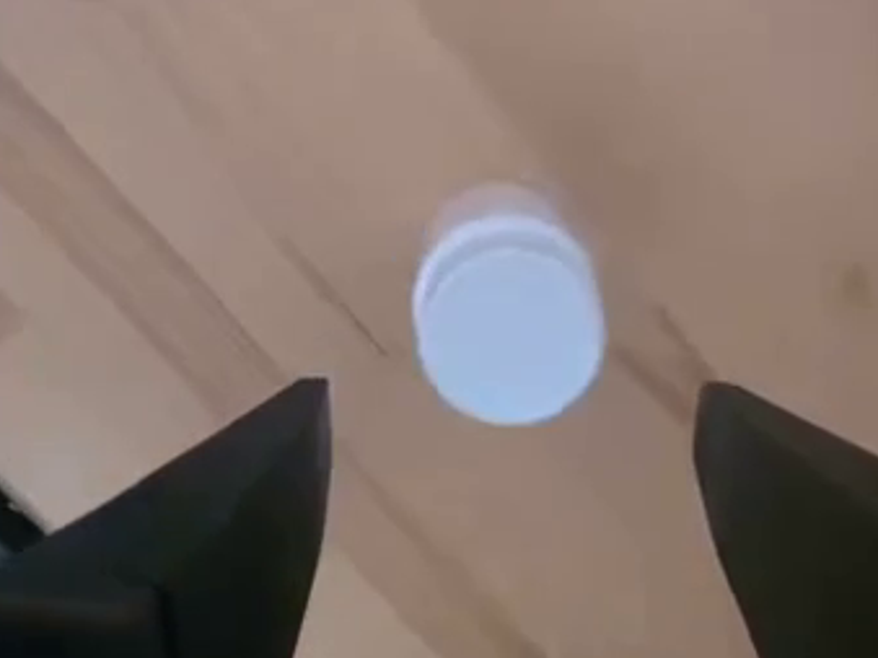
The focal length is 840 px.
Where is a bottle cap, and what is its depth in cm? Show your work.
Pixel: (508, 325)
Edge pixels: (413, 306), (602, 306)
Size in the image = 602 - 413 = 189 px
Actual size ≈ 3.6 cm
Depth = focal length × actual size / size in the image = 840 × 3.6 / 189 = 16.0 cm
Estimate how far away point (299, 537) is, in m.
0.086
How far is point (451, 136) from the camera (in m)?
0.220
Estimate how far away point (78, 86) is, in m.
0.228
